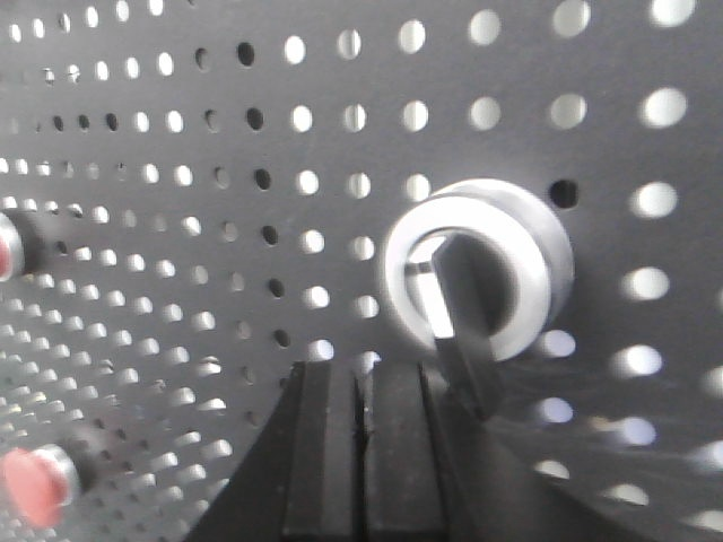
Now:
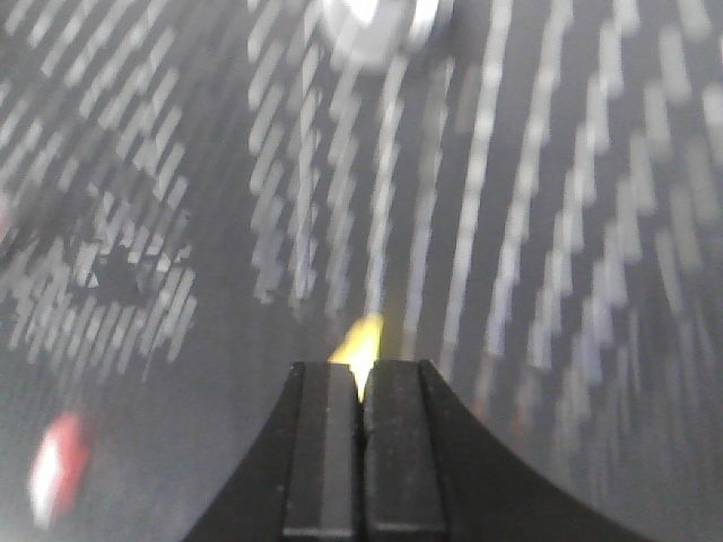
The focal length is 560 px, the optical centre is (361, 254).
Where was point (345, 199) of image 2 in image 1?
hidden
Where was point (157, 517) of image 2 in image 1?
out of view
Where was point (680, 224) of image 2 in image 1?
out of view
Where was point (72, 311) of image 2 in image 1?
out of view
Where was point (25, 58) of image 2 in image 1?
[56, 304]
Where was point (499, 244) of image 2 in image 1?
out of view
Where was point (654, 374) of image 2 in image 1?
out of view
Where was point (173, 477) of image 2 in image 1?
out of view
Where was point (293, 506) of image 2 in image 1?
on the gripper
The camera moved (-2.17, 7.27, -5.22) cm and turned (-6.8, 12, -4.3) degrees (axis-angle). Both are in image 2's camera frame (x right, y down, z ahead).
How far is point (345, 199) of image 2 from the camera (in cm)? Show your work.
In image 1: hidden, so can't triangulate
Depth by eye ≈ 22.3 cm
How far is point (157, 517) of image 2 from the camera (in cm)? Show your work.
In image 1: out of view, so can't triangulate
Depth by eye ≈ 35.5 cm
